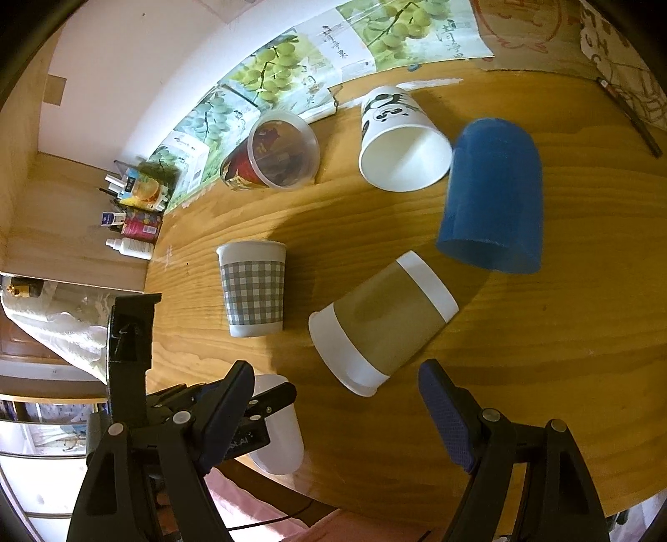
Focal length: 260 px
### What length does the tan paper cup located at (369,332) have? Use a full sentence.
Lengthwise, the tan paper cup located at (369,332) comes in at around 0.082 metres.

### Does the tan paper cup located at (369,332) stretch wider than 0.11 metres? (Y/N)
N

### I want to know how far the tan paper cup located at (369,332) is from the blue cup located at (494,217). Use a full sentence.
The distance separating the tan paper cup located at (369,332) and the blue cup located at (494,217) is roughly 0.097 metres.

